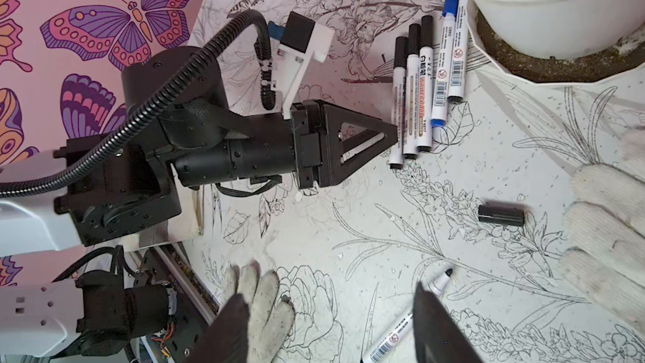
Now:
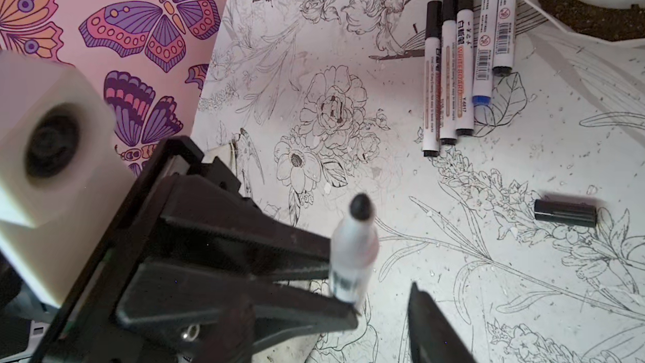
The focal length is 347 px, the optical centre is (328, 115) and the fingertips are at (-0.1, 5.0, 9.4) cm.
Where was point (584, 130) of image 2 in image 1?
[516, 151]
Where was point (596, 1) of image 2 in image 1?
[526, 51]
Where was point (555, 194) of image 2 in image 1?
[494, 201]
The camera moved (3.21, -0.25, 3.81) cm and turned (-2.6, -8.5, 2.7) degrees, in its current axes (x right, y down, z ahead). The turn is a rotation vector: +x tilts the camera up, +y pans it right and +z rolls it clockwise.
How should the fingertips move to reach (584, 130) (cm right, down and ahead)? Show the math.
In image 1: (516, 151)
Lens distortion: small
Without the rotation = (516, 151) rotated by (2.6, 8.5, -2.7) degrees = (590, 127)
Disparity in x = 590 - 584 = 6 px, too small to triangulate
Depth by eye ≈ 23.8 cm
Right of the camera = (x - centre x) * depth / focal length = (584 - 328) * 23.8 / 347 = 17.6 cm
Down from the camera = (y - centre y) * depth / focal length = (130 - 115) * 23.8 / 347 = 1.0 cm
Offset = (right, down, depth) - fingertips = (17.6, 1.0, 23.8) - (-0.1, 5.0, 9.4) = (17.7, -4.0, 14.4) cm
Is that point where the fingertips would close? no
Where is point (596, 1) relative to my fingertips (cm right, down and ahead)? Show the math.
In image 1: (526, 51)
Lens distortion: small, but non-square pixels can throw off triangulation
Depth by eye ≈ 23.1 cm
Right of the camera ≈ 17.9 cm
Down from the camera ≈ -7.2 cm
Offset = (right, down, depth) - fingertips = (17.9, -7.2, 23.1) - (-0.1, 5.0, 9.4) = (18.0, -12.2, 13.7) cm
Is that point where the fingertips would close? no
